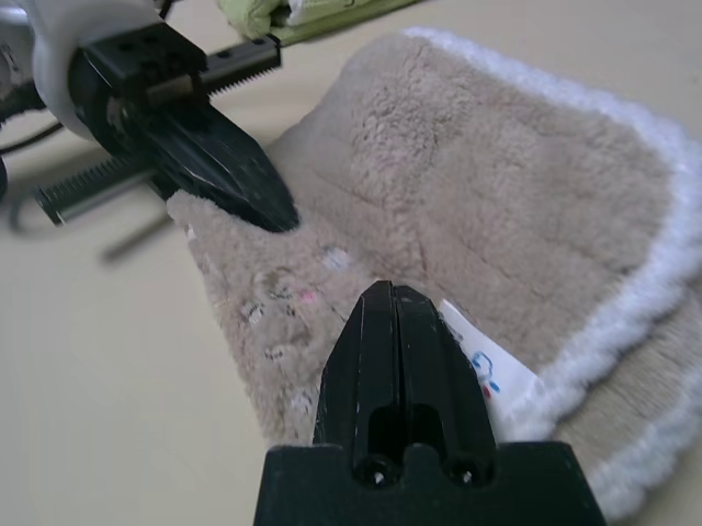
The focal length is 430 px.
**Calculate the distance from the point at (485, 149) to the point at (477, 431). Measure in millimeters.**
94

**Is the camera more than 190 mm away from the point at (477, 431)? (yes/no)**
No

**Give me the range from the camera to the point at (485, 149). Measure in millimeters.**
137

